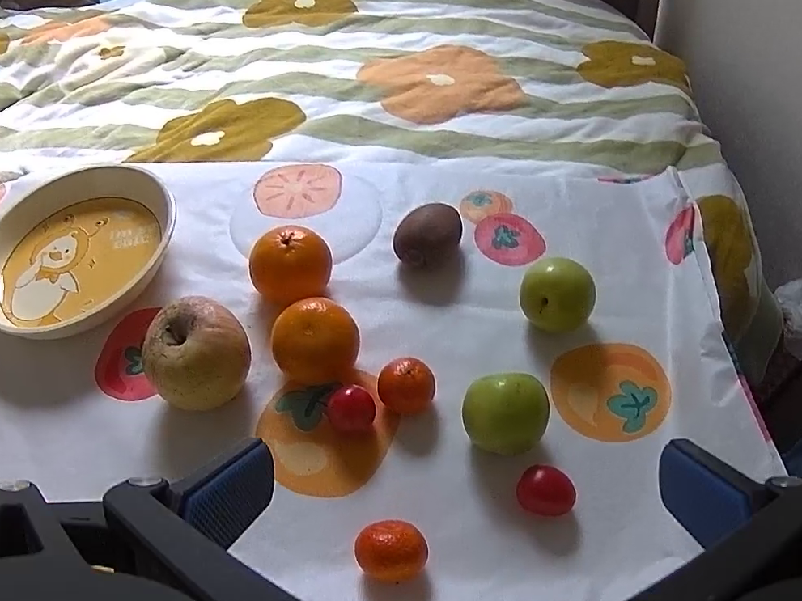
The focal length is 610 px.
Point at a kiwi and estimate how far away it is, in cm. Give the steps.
Position in the image: (429, 236)
Endpoints: (394, 235), (461, 235)
Apparent size = 461 - 394 = 67 px
Real size ≈ 5.2 cm
Depth = focal length × real size / apparent size = 610 × 5.2 / 67 = 47.3 cm
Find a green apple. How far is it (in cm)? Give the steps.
Position in the image: (505, 408)
Endpoints: (462, 414), (549, 414)
Apparent size = 549 - 462 = 87 px
Real size ≈ 5.2 cm
Depth = focal length × real size / apparent size = 610 × 5.2 / 87 = 36.5 cm
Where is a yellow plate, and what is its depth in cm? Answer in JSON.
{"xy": [78, 247], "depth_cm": 45.3}
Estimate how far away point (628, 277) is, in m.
0.487
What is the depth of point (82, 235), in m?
0.462
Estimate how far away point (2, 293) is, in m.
0.407
